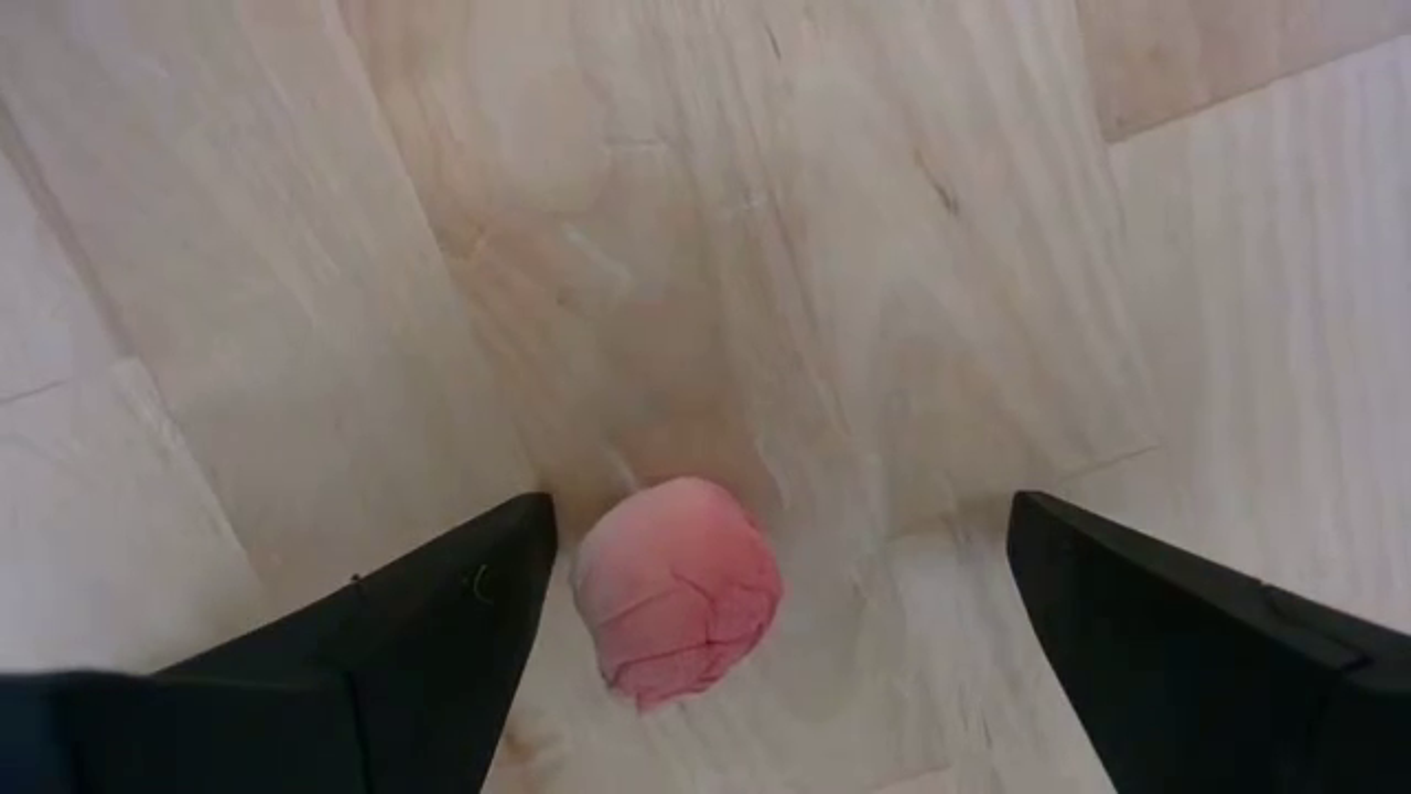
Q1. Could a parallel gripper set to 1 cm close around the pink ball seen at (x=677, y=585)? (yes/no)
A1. No.

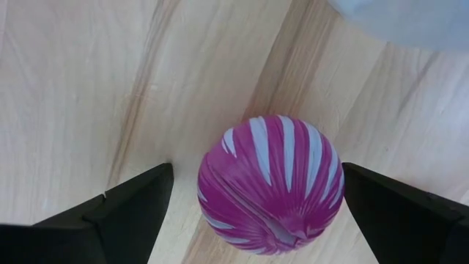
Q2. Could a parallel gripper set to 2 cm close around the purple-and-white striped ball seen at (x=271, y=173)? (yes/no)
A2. No.

